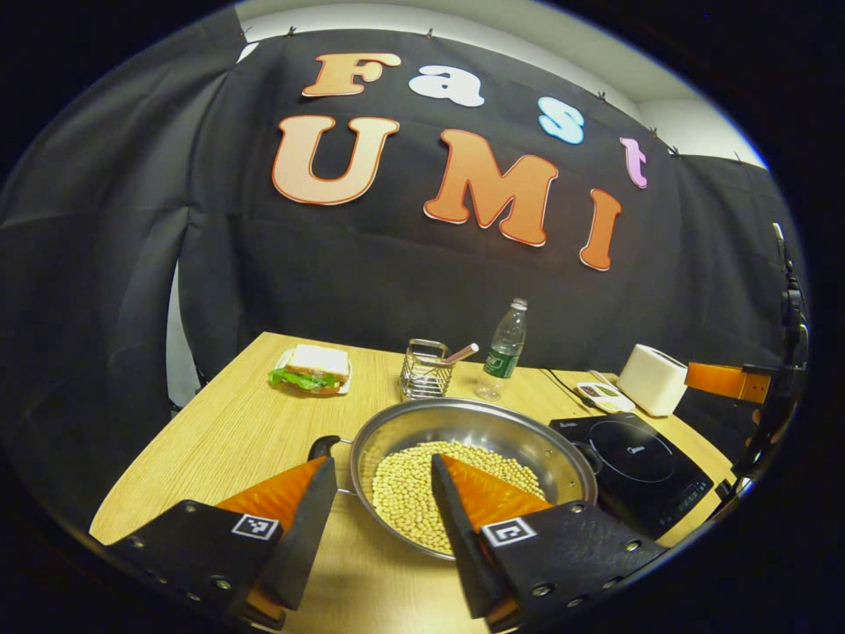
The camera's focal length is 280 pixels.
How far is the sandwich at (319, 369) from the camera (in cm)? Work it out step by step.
Real span ≈ 10.3 cm
Edges: (286, 364), (349, 375)
Span in pixels = √((349 − 286)² + (375 − 364)²) = 64 px
Depth = focal length × real span / span in pixels = 280 × 10.3 / 64 = 45.1 cm
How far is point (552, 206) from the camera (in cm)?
63.4
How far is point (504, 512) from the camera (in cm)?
7.9
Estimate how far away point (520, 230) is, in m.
0.66
